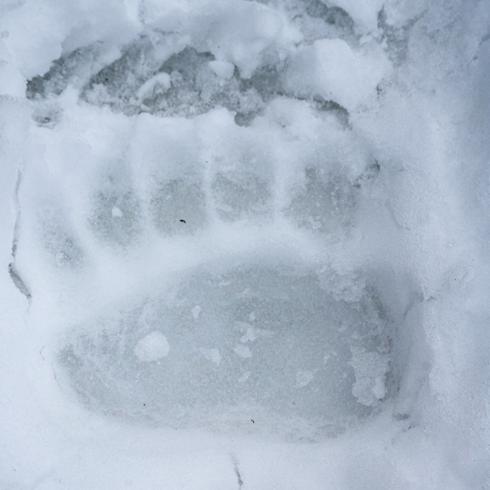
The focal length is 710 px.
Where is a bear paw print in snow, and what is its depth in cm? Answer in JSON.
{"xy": [198, 244], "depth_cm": 30.6}
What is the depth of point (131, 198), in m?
0.304
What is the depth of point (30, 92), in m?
0.302
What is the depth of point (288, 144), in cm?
30.1
